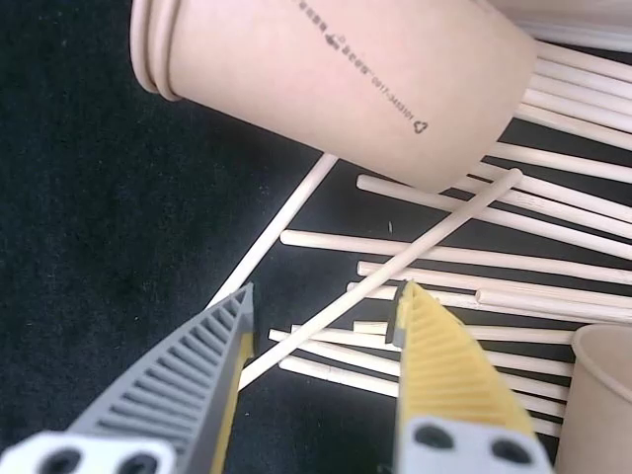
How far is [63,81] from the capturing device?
0.168 m

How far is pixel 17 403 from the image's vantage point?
0.591 feet

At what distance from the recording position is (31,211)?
17.2 centimetres

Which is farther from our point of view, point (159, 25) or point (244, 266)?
point (244, 266)

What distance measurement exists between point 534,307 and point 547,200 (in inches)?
1.61

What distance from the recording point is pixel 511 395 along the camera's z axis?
0.088 metres

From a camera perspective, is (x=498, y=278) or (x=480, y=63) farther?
(x=498, y=278)

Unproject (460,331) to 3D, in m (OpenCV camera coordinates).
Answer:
(0.038, 0.024, 0.109)

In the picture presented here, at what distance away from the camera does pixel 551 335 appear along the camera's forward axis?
0.587 feet

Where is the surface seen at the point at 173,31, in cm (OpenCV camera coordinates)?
(-3.0, -4.6, 10.4)

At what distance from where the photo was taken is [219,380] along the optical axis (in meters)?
0.094

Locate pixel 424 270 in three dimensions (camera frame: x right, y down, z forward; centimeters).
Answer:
(4.7, 1.5, 17.6)

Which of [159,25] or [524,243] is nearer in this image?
[159,25]

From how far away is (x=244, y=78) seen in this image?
11.2 cm

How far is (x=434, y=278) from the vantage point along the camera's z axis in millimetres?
175

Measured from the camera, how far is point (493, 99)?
0.115 metres

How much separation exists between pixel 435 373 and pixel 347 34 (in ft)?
0.257

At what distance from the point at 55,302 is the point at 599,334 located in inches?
8.22

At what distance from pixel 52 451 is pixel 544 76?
18.5 centimetres

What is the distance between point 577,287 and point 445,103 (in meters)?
0.112
